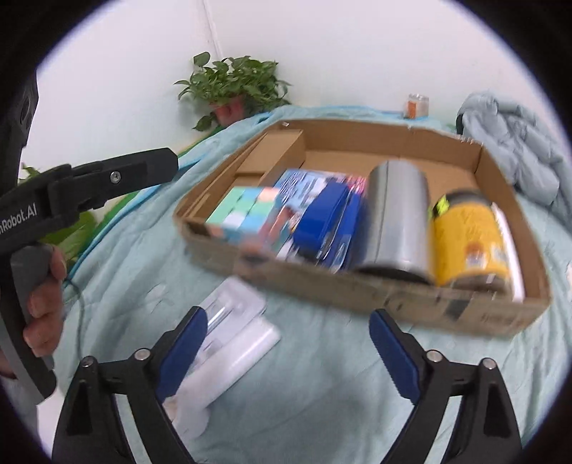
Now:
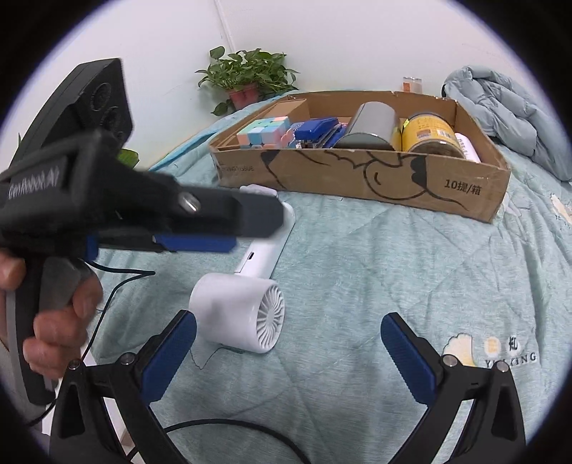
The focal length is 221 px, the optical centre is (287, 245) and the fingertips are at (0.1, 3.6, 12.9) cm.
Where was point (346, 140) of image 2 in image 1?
[370, 265]
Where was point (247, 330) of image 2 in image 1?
out of view
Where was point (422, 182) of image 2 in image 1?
[454, 315]
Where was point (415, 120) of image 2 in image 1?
[459, 210]
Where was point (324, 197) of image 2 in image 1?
[327, 313]
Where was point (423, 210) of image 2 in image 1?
[444, 334]
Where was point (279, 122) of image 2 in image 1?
[266, 205]
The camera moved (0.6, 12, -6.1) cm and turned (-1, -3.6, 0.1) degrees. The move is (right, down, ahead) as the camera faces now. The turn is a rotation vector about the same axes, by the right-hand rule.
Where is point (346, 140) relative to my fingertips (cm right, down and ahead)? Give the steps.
Match in image 1: (370, 265)
Lens distortion: too large to triangulate
Estimated depth ≈ 21.1 cm
Right of the camera ≈ 6.4 cm
Down from the camera ≈ -11.4 cm
From the fingertips = (right, down, depth) - fingertips = (6.4, -11.4, 21.1) - (0.1, 3.6, 12.9) = (6.3, -15.0, 8.2) cm
Between the fingers? no
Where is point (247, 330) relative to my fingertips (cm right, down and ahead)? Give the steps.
Match in image 1: out of view, so can't triangulate
Estimated depth ≈ 13.7 cm
Right of the camera ≈ -2.7 cm
Down from the camera ≈ 5.6 cm
From the fingertips = (right, down, depth) - fingertips = (-2.7, 5.6, 13.7) - (0.1, 3.6, 12.9) = (-2.8, 2.0, 0.8) cm
Between the fingers? no
